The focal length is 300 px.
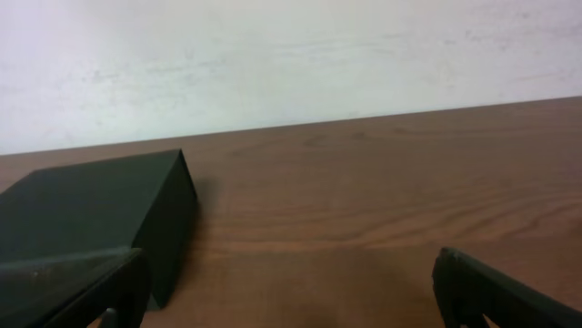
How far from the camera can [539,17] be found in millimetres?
510

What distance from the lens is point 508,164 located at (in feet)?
1.354

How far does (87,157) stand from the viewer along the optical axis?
2.017 feet

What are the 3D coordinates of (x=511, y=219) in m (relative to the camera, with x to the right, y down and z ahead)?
(0.249, 0.063, 0.326)

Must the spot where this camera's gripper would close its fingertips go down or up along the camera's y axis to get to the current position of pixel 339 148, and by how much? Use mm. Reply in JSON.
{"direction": "up", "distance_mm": 59}

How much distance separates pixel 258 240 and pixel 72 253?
179 mm

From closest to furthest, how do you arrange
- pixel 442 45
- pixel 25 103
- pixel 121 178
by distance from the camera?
pixel 121 178, pixel 442 45, pixel 25 103

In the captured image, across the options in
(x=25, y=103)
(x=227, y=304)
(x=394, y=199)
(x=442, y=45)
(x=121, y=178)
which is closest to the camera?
(x=227, y=304)

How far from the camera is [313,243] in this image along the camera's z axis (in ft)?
1.089

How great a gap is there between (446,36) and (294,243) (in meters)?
0.469

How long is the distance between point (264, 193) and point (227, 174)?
0.090 meters

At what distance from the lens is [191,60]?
578 mm

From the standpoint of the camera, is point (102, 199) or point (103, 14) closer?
point (102, 199)

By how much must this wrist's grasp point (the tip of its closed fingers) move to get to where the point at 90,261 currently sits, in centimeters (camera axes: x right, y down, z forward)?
(-16.3, 4.6, 14.6)

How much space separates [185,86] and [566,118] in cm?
70.1

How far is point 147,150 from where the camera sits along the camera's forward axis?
605 mm

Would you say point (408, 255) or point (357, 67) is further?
point (357, 67)

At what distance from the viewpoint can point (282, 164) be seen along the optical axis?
491 mm

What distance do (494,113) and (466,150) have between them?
170 millimetres

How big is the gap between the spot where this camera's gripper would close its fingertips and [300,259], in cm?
23.1

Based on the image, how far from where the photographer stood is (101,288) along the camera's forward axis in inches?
2.90

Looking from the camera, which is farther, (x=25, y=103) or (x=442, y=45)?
(x=25, y=103)

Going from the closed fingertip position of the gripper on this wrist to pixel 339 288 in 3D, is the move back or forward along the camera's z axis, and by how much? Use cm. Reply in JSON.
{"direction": "forward", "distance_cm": 18.4}

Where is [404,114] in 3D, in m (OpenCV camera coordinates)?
(0.237, -0.099, 0.602)

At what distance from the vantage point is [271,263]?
31.5 centimetres

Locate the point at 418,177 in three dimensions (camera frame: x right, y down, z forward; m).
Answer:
(0.184, 0.020, 0.414)

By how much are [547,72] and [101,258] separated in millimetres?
759
